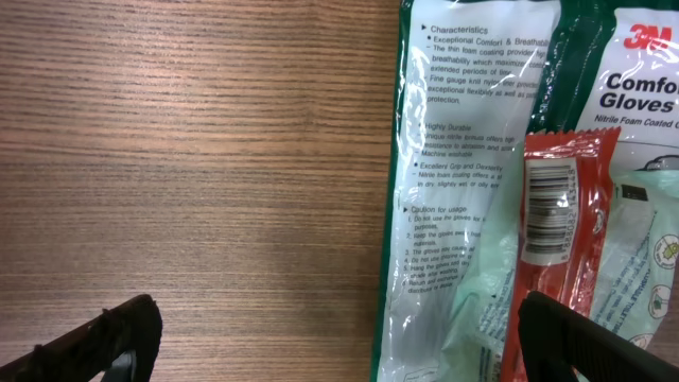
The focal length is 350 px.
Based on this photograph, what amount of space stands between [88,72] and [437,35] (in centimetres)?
13.2

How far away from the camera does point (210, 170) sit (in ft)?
0.467

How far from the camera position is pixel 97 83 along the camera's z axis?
0.433 feet

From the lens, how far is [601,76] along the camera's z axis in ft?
0.408

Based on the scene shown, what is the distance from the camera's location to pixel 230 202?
0.146 metres

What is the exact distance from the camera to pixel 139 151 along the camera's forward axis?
139 mm

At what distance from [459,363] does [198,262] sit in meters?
0.118

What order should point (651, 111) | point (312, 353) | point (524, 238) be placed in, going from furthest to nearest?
1. point (312, 353)
2. point (651, 111)
3. point (524, 238)

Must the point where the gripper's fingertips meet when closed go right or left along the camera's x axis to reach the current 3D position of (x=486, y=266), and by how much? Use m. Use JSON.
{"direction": "right", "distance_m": 0.054}

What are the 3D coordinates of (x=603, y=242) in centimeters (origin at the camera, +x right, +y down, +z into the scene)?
(8.2, 1.6, 10.6)

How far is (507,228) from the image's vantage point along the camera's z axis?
118 millimetres

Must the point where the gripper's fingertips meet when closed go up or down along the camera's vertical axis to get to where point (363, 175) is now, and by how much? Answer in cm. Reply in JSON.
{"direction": "up", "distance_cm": 4.1}

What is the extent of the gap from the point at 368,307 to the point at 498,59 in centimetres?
11.7

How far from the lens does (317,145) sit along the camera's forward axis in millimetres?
141

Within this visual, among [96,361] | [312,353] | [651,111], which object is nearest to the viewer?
[96,361]

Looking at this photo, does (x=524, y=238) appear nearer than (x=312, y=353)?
Yes

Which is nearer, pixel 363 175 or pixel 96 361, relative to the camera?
pixel 96 361

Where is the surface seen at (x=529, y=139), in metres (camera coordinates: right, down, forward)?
(0.053, -0.015, 0.096)

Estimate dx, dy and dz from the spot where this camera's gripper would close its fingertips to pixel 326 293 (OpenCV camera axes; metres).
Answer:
(-0.006, 0.013, 0.064)

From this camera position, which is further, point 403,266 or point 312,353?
point 312,353

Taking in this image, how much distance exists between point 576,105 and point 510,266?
2.61 inches

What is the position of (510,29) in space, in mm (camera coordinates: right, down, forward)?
(60, -58, 121)

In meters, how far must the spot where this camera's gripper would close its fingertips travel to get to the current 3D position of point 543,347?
0.050

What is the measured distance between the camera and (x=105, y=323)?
0.239 feet

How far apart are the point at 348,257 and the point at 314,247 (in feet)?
0.052

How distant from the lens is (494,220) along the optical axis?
126mm

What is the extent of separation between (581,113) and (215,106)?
0.463 ft
